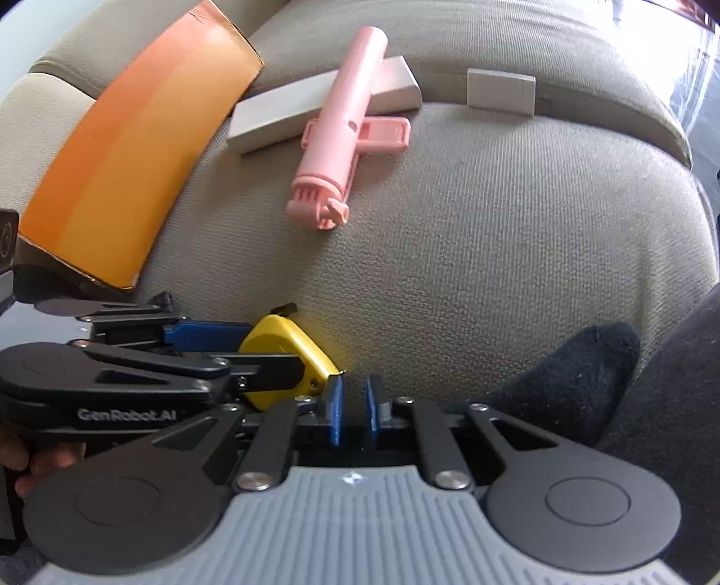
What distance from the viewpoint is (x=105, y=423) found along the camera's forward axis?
9.3cm

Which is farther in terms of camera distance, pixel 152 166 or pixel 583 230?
pixel 152 166

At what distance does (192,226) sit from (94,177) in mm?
107

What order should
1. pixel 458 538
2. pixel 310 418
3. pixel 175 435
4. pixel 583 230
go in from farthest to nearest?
1. pixel 583 230
2. pixel 310 418
3. pixel 175 435
4. pixel 458 538

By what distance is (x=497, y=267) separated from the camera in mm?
177

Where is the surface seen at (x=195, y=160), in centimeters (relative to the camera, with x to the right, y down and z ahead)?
(-16.5, -14.5, 29.9)

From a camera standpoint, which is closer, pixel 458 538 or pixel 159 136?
pixel 458 538

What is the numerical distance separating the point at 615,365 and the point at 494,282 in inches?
3.25

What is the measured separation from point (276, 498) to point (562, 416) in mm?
122

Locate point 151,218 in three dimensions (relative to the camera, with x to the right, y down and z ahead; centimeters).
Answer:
(-19.3, -7.8, 27.0)

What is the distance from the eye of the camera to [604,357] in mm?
120

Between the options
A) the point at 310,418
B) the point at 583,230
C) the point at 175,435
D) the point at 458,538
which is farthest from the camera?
the point at 583,230

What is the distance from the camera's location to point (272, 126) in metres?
0.25

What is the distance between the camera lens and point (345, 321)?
0.20 metres

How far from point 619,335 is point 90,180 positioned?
1.253 ft

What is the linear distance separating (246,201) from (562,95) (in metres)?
0.28

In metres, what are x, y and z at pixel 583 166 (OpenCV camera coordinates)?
(0.160, -0.092, 0.177)

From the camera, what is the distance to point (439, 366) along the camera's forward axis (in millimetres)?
171

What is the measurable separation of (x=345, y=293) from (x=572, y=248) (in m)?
0.14

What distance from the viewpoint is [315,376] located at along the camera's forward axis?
0.17 meters

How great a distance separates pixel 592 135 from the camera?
0.18 m

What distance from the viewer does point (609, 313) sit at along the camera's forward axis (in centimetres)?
14.6
